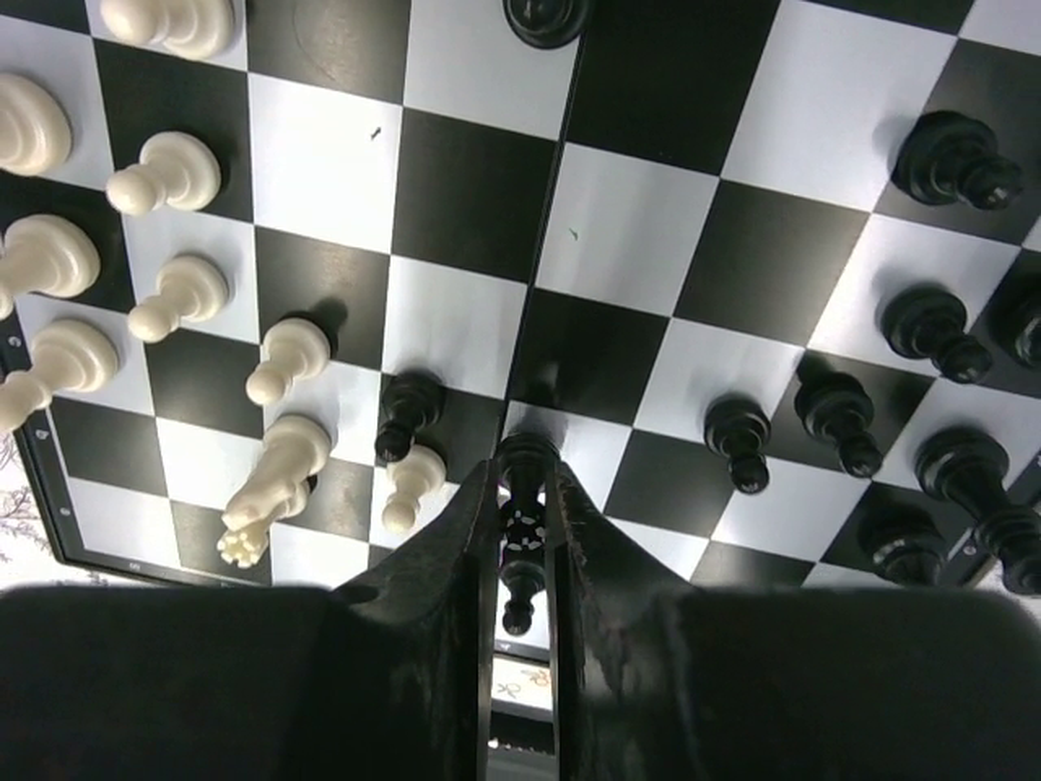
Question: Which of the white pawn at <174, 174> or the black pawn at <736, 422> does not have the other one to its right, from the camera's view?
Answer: the black pawn

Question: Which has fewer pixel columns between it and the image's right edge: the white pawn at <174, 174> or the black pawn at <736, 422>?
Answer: the black pawn

